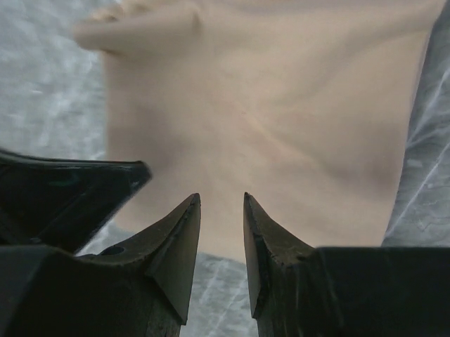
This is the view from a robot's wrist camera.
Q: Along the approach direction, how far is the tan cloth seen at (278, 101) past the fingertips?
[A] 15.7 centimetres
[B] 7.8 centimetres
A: B
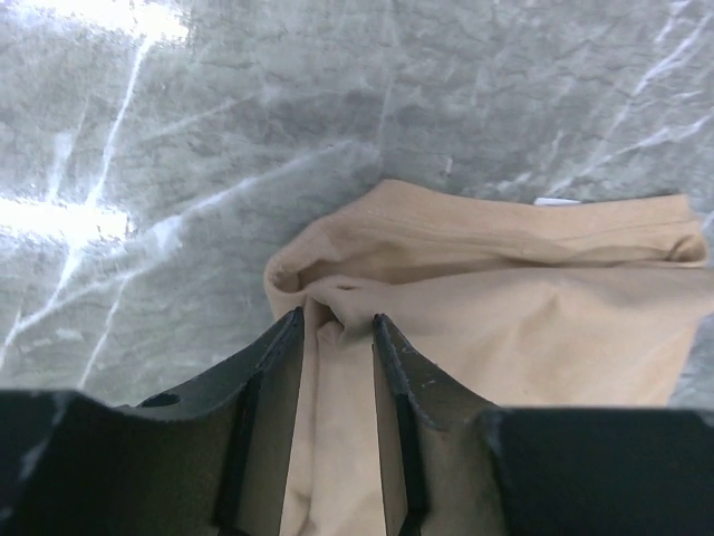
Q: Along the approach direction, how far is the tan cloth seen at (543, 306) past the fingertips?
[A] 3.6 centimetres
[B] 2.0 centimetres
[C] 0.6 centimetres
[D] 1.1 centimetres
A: A
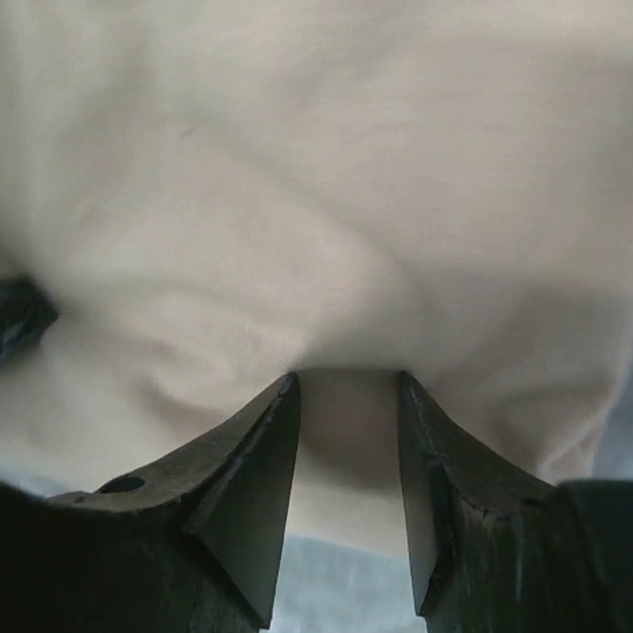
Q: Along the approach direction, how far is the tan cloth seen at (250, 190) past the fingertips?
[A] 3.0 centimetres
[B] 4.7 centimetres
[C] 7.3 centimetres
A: A
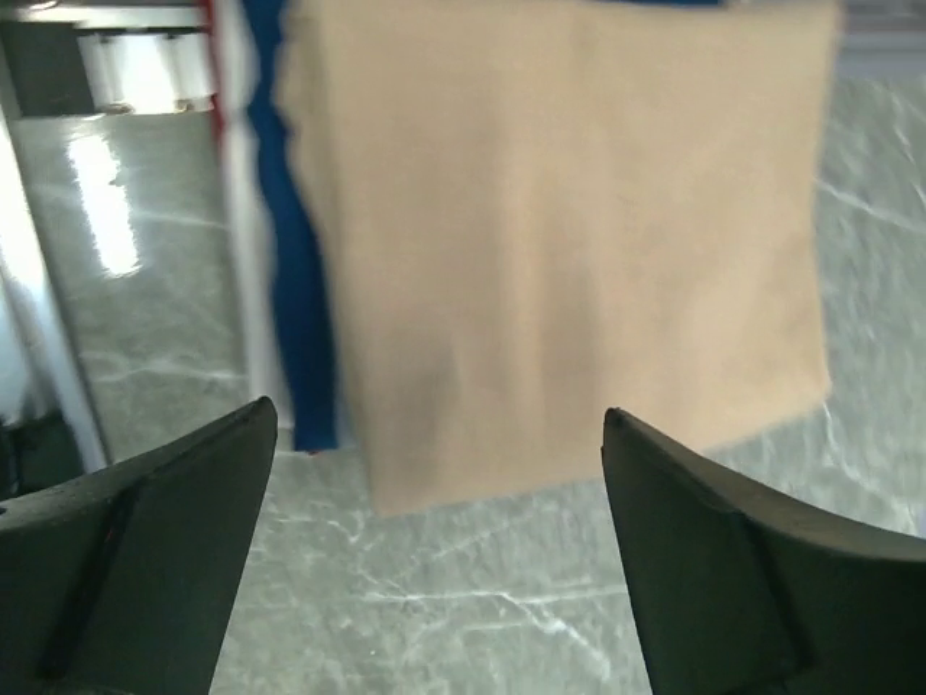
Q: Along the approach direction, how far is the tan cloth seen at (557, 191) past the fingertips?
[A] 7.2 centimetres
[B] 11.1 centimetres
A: B
